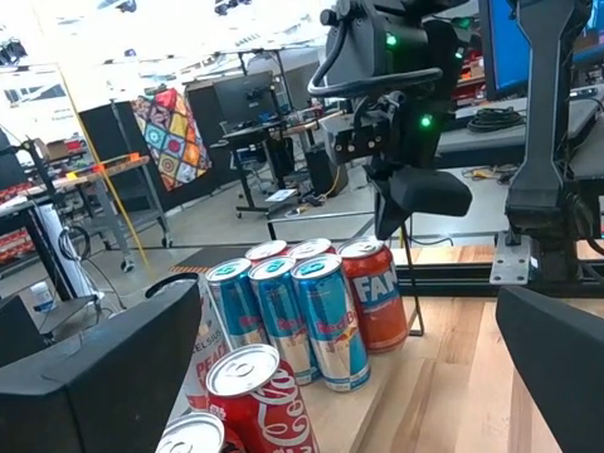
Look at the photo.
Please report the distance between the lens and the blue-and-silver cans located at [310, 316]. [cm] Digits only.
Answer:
40.0
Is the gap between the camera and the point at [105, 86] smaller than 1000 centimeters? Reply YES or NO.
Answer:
YES
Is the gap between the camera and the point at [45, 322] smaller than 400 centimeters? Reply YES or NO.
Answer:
YES
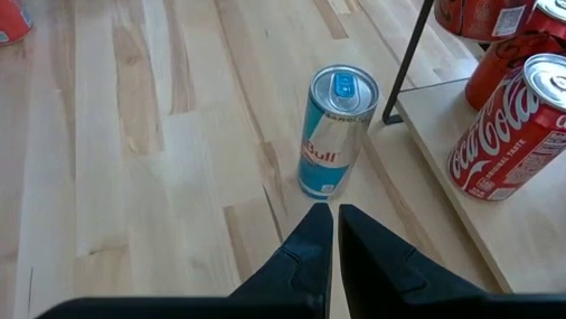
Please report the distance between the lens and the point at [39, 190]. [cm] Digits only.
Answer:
36.1
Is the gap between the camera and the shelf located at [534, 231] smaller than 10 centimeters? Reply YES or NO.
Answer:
NO
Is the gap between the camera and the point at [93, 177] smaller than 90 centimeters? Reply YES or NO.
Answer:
YES
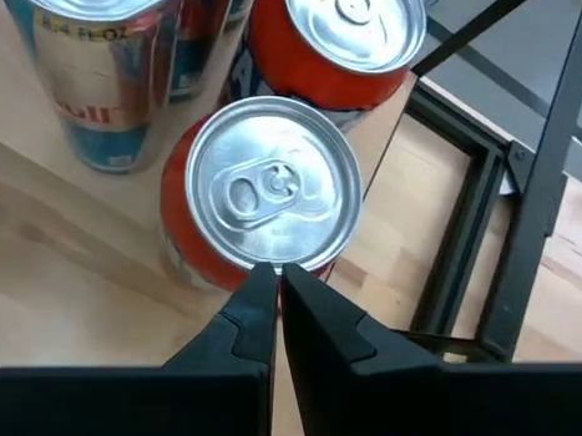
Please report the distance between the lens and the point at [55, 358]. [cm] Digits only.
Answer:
22.9
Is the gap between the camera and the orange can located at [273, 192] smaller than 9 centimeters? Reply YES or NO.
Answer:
NO
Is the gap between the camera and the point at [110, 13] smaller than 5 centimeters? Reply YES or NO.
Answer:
NO
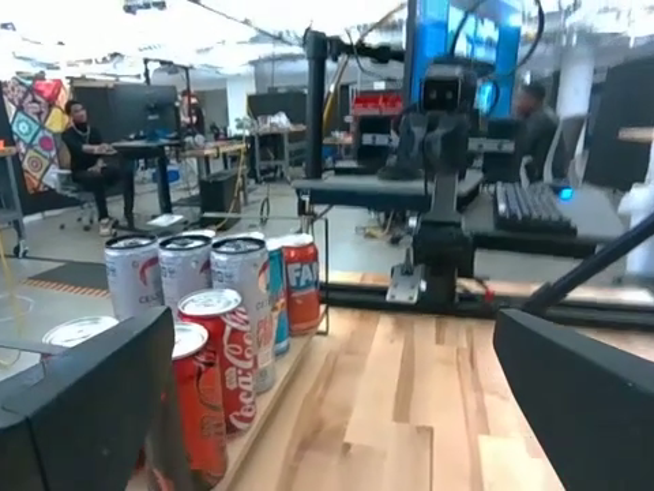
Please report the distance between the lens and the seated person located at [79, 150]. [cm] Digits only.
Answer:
405.7
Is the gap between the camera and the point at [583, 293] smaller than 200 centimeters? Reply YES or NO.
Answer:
YES
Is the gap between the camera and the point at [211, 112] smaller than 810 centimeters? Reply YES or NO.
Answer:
YES
